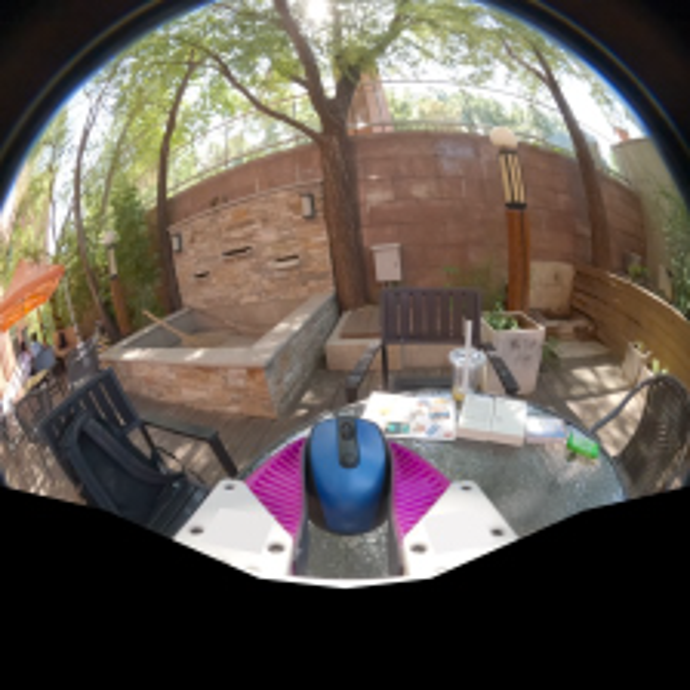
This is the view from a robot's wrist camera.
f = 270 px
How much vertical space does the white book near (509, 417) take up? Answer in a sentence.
I'd say 28 mm.

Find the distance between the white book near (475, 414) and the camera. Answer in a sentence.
It's roughly 505 mm from the lens.

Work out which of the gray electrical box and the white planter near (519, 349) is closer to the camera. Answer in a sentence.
The closer one is the white planter.

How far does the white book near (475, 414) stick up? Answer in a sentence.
I'd say 31 mm.

